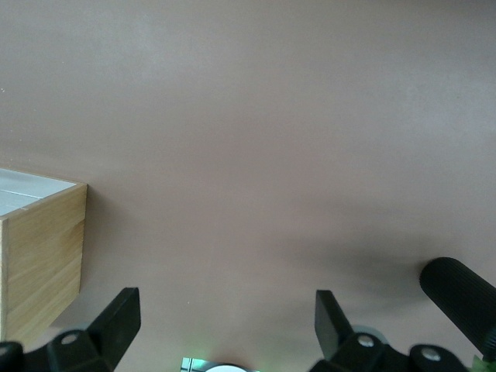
> Work out how far left or right the box at column 42, row 208 is from the claw. (in inches)
left: 12.2
> What's the camera depth reading for the box at column 42, row 208, in inches? Number only.
18.1
